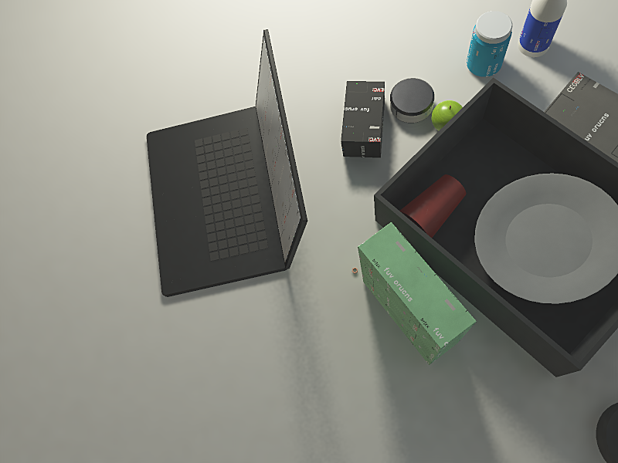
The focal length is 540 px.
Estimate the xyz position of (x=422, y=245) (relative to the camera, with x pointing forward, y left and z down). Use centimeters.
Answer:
(89.8, -18.8, 2.2)

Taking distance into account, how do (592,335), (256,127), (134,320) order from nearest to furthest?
1. (592,335)
2. (134,320)
3. (256,127)

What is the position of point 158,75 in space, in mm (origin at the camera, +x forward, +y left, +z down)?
(1191, 329, -342)

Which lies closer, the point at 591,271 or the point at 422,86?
the point at 591,271

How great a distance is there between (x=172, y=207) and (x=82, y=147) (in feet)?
0.873

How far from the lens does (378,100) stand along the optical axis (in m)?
1.025

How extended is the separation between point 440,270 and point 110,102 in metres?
0.785

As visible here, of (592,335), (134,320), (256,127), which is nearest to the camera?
(592,335)

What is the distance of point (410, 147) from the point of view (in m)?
1.053

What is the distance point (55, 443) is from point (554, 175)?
0.983 metres

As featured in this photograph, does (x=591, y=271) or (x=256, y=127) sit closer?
(x=591, y=271)

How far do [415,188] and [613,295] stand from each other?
1.238 ft

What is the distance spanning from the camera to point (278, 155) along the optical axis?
92.1cm

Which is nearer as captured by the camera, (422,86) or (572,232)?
(572,232)

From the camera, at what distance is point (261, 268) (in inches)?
39.31

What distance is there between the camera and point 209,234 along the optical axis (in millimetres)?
1034

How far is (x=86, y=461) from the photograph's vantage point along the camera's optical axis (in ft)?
3.076

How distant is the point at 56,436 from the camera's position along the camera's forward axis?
3.145ft

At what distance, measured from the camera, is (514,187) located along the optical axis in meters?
0.951

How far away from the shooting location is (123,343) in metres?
0.999

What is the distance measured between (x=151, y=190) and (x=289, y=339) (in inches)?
16.15

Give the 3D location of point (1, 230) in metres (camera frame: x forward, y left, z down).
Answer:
(1.114, 0.630, -0.002)

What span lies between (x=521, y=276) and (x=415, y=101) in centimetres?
38.5
